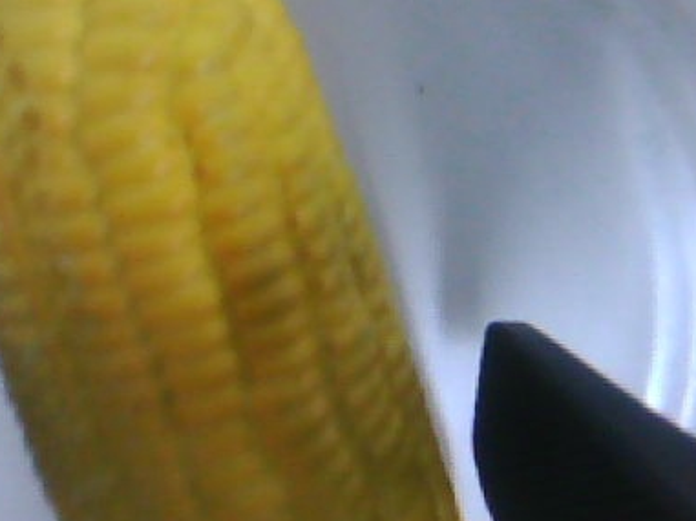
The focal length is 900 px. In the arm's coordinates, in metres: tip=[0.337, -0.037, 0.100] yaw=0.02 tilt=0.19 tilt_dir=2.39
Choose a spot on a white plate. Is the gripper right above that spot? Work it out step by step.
White plate: at (640, 94)
Spot straight below the gripper: (220, 389)
Offset right in the image ≈ 0.056 m
Offset up in the image ≈ 0.039 m
Image right, in the arm's axes = (cos(yaw), sin(yaw)) = (cos(0.02), sin(0.02)) = (1.000, 0.020)
Image up, in the arm's axes = (-sin(yaw), cos(yaw)) = (-0.020, 1.000)
Move = offset right × image right + offset up × image up = 0.056 × (1.000, 0.020) + 0.039 × (-0.020, 1.000) = (0.055, 0.040) m
Target = tip + move = (0.337, -0.037) + (0.055, 0.040) = (0.392, 0.003) m
Length of the move = √(0.055² + 0.040²) = 0.068 m
Lined up (within 0.02 m)? 0.068 ≥ 0.02, so no
